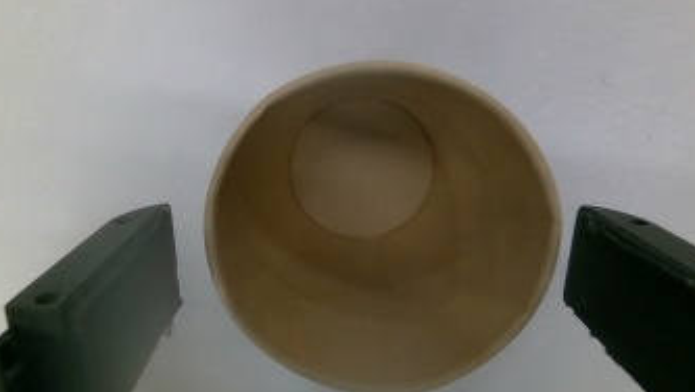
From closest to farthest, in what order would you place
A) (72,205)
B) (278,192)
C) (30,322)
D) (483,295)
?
1. (30,322)
2. (483,295)
3. (278,192)
4. (72,205)

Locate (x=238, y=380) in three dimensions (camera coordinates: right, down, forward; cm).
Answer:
(-5.0, 8.5, 20.6)

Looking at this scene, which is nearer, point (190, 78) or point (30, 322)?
point (30, 322)

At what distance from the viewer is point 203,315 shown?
7.75 inches

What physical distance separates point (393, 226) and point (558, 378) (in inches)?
4.24

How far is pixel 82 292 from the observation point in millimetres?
62

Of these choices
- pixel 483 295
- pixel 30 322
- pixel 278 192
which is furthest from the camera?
pixel 278 192

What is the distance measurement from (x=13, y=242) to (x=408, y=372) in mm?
176

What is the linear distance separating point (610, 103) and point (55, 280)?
0.612 ft

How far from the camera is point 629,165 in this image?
18.2 centimetres

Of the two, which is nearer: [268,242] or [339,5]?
[268,242]

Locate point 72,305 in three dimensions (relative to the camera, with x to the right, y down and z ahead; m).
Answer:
(-0.037, 0.015, 0.060)

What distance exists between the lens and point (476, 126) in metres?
0.106

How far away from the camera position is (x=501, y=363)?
20.5 cm

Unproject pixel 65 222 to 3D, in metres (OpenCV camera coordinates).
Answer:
(-0.118, 0.011, 0.184)

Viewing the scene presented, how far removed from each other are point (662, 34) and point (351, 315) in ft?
0.500

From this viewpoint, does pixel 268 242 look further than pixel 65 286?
Yes

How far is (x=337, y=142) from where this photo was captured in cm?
17.2

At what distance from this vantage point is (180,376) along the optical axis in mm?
205

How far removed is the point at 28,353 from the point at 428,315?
0.304ft

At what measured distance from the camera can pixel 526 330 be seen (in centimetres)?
20.1

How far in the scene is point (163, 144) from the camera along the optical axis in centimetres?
17.6

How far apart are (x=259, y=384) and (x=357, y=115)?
0.428 ft
